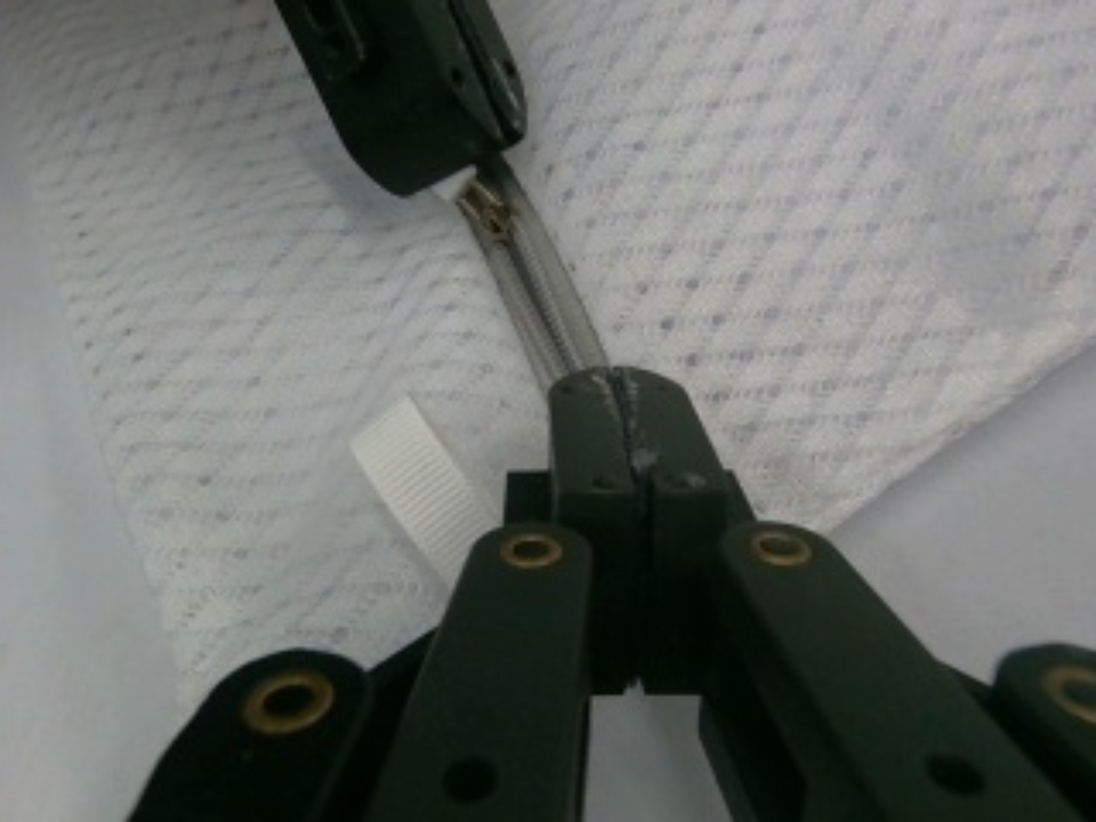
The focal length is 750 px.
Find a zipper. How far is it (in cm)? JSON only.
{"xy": [539, 309], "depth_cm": 12.5}
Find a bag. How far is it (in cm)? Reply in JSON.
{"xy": [875, 207], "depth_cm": 12.4}
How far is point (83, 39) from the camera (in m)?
0.174
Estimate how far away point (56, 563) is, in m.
0.125
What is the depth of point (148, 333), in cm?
13.9
